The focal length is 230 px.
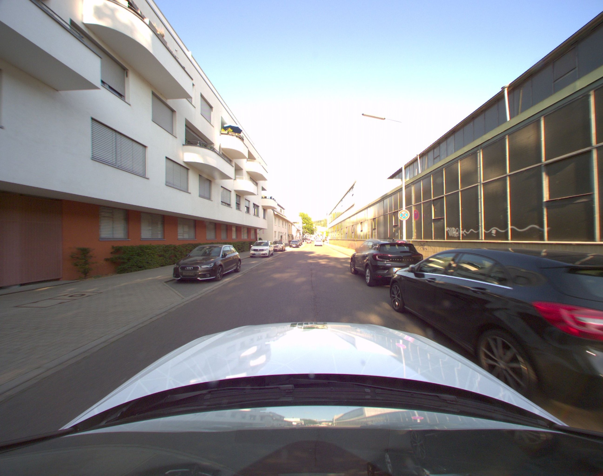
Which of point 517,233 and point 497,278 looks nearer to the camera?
point 497,278

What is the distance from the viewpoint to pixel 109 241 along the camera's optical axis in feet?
34.6

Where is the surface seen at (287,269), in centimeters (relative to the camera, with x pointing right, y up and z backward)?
(-95, -168, -1191)

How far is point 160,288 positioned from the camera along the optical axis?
7.45 m

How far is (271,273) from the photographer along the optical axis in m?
10.5

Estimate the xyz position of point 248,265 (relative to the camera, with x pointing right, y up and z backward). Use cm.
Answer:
(-361, -181, -1431)

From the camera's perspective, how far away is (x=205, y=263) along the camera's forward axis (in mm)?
8489

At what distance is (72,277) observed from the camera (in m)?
8.98

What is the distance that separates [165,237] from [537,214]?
1717cm

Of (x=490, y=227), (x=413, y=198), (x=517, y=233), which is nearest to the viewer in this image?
(x=517, y=233)

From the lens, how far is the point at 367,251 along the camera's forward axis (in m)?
8.14

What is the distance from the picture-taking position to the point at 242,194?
23945mm

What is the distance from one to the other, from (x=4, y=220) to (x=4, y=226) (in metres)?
0.19

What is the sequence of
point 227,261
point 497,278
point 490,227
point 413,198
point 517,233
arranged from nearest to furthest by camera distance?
point 497,278 < point 517,233 < point 490,227 < point 227,261 < point 413,198

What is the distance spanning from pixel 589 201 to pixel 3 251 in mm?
15597

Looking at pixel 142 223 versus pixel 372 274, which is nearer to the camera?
pixel 372 274

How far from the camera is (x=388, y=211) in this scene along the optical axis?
16641 mm

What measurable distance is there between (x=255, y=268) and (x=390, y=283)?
9.23 meters

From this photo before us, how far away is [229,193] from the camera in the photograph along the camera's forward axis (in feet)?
69.7

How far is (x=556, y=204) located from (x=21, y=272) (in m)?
15.6

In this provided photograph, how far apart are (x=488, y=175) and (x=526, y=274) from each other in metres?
6.82

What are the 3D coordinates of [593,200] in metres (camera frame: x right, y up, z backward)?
(5.90, 0.73, -4.63)

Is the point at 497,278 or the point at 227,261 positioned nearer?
the point at 497,278
